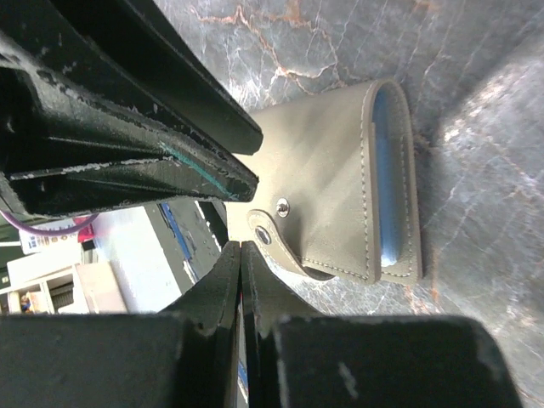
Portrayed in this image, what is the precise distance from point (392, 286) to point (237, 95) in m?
0.138

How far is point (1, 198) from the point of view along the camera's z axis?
11.2cm

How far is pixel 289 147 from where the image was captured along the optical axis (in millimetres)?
160

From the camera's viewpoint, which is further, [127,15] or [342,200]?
[342,200]

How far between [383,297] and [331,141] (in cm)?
7.4

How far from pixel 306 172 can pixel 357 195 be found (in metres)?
0.028

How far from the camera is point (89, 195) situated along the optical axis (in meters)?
0.128

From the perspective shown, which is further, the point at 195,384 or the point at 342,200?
the point at 342,200

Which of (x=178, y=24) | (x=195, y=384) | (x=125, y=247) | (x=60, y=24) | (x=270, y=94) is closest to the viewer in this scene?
(x=195, y=384)

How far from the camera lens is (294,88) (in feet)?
0.595

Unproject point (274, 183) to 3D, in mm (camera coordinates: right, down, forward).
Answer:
(1, -10, 171)

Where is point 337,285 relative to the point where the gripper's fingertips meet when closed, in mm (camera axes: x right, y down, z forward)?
(45, 23, 38)

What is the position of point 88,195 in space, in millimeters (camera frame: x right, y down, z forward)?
(-66, -3, 128)

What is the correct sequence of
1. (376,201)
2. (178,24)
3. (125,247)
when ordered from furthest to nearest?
1. (125,247)
2. (178,24)
3. (376,201)

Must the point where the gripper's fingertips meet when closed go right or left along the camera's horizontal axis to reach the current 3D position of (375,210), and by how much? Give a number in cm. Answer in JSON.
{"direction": "right", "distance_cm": 4.7}

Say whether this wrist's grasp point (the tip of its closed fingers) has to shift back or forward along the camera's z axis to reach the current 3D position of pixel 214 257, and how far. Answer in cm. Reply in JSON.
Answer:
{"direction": "forward", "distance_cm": 14.6}

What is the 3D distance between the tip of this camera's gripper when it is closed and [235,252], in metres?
0.021

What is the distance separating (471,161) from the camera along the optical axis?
12.4cm

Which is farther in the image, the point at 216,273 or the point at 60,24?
the point at 216,273

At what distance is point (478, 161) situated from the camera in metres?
0.122

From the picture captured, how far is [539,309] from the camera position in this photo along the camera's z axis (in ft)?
0.386

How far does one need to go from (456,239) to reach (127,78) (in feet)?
0.392

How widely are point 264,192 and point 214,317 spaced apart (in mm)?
108

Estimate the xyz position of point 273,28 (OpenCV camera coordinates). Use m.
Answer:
(0.000, -0.088, 0.184)

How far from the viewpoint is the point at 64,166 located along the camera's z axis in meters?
0.108

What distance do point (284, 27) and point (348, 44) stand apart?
4.2 cm

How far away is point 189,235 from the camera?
324 millimetres
